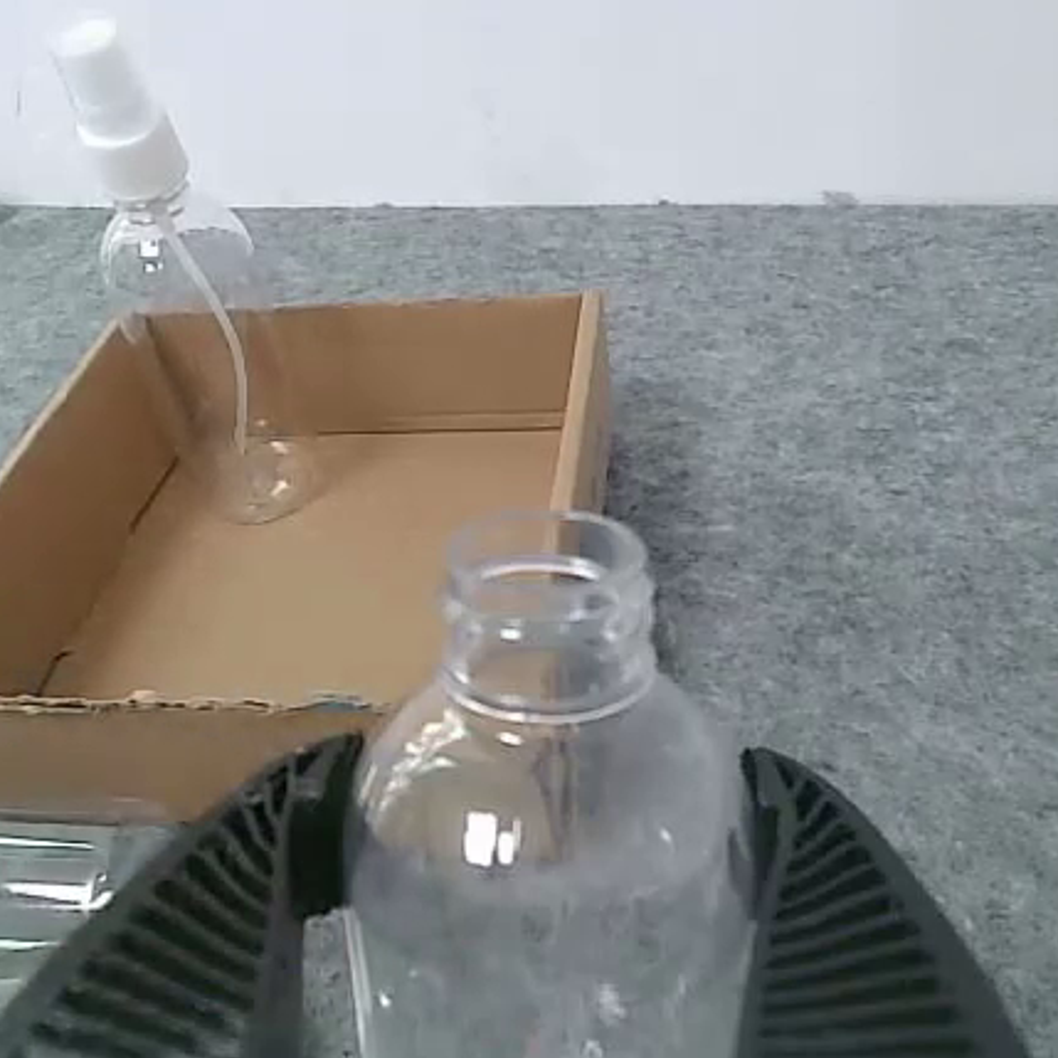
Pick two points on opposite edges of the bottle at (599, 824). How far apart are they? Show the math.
True size ≈ 4.2 cm
Opposite edges: (348, 824), (748, 824)
Size in the image = 748 − 348 = 400 px
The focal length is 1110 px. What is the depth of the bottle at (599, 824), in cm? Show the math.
Depth = focal length × true size ÷ size in the image = 1110 × 4.2 ÷ 400 = 11.7 cm
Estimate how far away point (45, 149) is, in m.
0.521
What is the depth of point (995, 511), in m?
0.306
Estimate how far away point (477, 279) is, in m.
0.435
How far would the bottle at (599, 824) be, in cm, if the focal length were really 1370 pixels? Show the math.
Depth = focal length × true size ÷ size in the image = 1370 × 4.2 ÷ 400 = 14.4 cm
